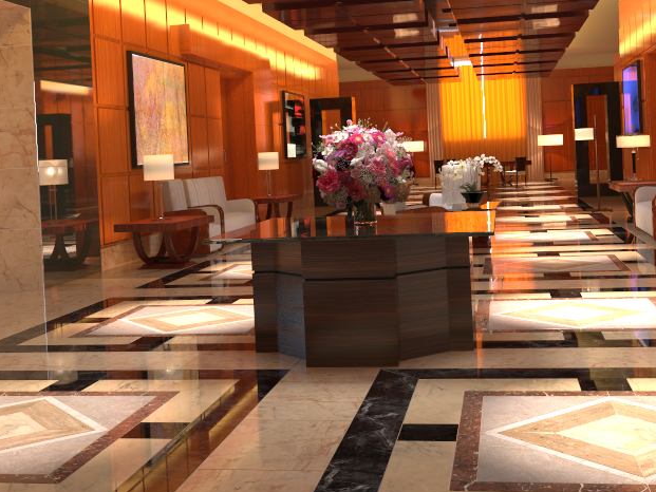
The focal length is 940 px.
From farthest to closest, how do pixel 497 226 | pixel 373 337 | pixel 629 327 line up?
1. pixel 497 226
2. pixel 629 327
3. pixel 373 337

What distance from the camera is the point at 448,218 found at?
599cm

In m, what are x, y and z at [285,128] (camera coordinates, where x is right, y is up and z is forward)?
(-0.89, 2.47, 19.51)

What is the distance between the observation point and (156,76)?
1223cm

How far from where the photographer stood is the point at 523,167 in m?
26.5

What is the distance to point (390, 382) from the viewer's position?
4.88m

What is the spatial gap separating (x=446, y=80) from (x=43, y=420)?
24906mm

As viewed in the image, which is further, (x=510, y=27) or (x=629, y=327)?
(x=510, y=27)

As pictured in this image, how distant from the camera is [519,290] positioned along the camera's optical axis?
304 inches

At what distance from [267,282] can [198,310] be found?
189 centimetres

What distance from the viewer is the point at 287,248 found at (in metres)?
5.56

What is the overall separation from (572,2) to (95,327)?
953cm

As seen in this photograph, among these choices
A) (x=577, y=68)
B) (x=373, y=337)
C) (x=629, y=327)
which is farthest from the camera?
(x=577, y=68)

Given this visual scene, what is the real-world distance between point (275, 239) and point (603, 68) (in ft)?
93.1

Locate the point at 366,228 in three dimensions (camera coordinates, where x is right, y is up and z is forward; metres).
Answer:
(0.22, 0.10, 5.46)

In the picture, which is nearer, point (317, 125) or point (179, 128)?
point (179, 128)

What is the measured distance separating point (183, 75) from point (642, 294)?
8.00 m

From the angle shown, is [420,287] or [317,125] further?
[317,125]

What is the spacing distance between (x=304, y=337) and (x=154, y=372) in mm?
872

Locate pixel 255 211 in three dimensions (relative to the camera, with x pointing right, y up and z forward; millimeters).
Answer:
(-1102, 523, 14175)

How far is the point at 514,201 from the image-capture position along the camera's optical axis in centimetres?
2023

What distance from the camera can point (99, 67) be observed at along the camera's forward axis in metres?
10.6

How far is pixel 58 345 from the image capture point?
6309mm
